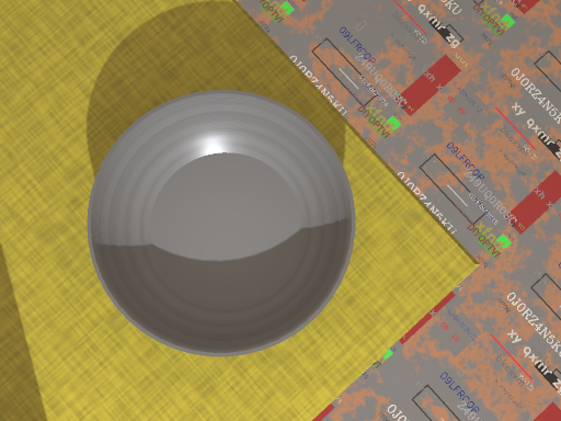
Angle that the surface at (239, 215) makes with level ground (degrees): 0
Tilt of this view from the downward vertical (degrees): 7
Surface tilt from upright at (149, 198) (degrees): 56
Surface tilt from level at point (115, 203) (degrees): 54
